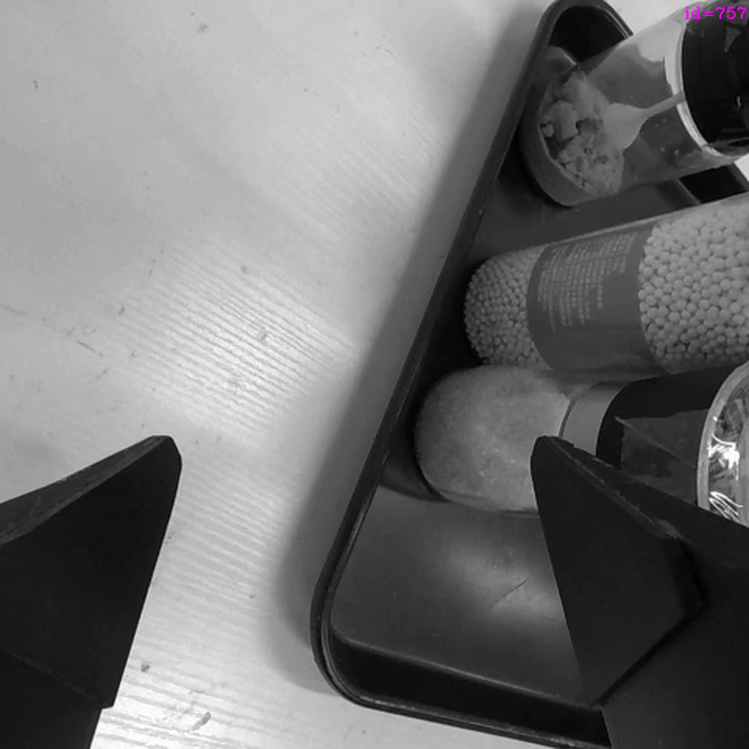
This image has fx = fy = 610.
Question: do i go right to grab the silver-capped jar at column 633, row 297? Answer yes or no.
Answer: yes

